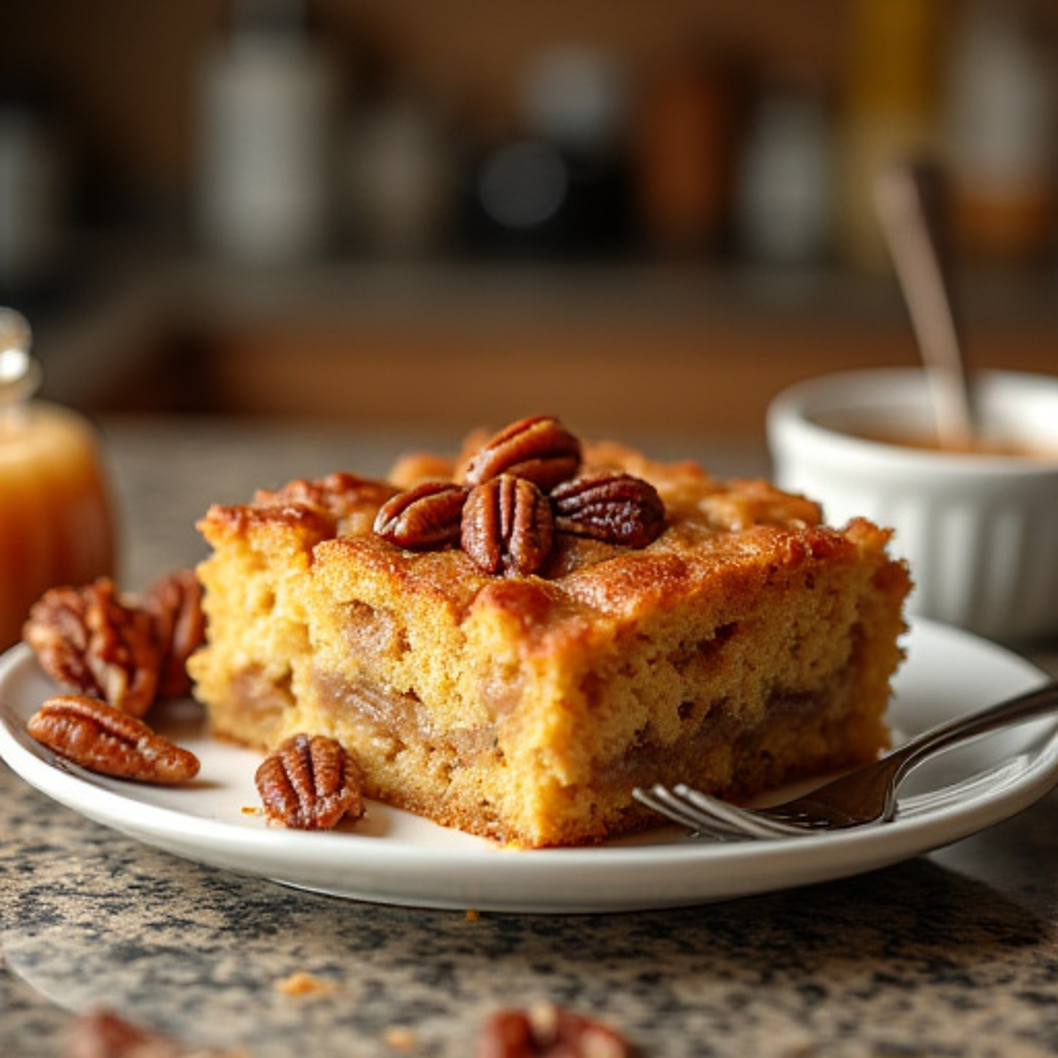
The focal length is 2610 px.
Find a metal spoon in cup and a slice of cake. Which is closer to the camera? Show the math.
Metal spoon in cup: at (928, 288), depth: about 57.1 cm
Slice of cake: at (550, 635), depth: about 39.5 cm
Compare the depths: 39.5 < 57.1
Closer to the camera: slice of cake
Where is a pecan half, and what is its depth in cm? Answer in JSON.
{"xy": [110, 740], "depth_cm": 42.0}
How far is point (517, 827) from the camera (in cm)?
40.7
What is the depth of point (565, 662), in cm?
39.2
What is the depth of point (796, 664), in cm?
43.4
